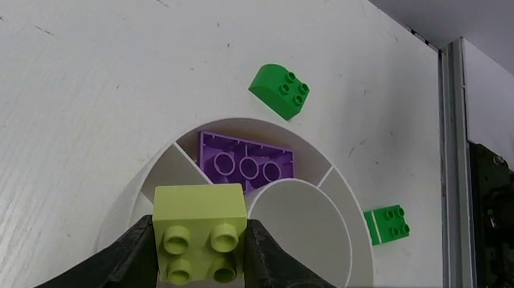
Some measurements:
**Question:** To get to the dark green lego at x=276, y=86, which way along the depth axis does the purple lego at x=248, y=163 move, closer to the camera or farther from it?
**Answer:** farther

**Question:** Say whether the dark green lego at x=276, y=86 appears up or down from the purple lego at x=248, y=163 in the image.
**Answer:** up

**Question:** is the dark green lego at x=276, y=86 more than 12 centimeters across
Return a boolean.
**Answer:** False

